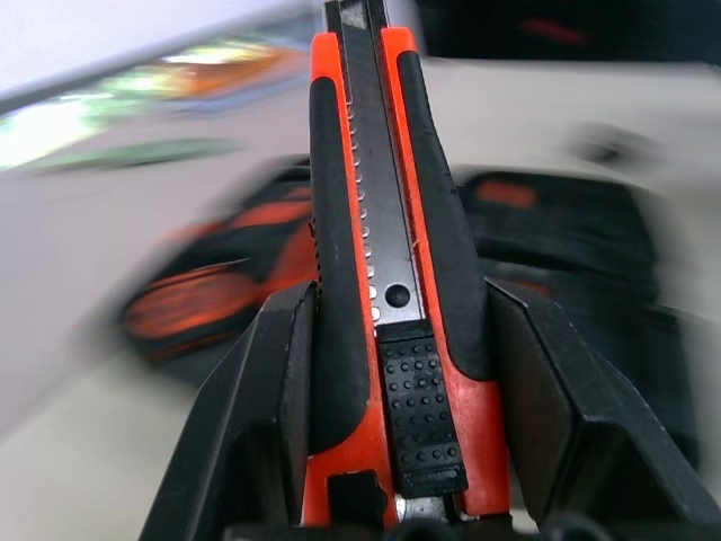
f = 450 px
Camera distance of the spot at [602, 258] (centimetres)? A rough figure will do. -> 26 centimetres
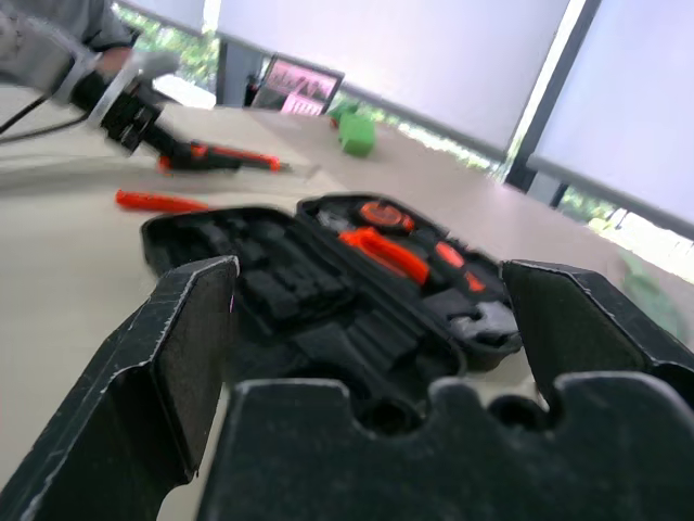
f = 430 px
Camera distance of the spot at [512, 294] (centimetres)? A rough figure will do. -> 10 centimetres
